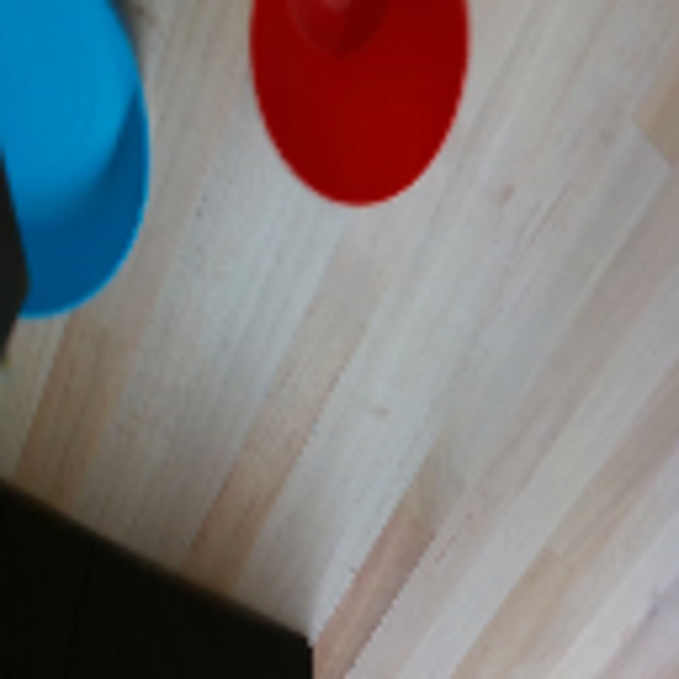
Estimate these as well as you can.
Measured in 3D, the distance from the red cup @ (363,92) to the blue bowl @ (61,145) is 15 centimeters.
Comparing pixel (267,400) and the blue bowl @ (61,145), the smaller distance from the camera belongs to the blue bowl @ (61,145).
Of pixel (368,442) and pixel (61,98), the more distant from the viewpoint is pixel (368,442).
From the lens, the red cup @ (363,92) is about 28 centimeters away.
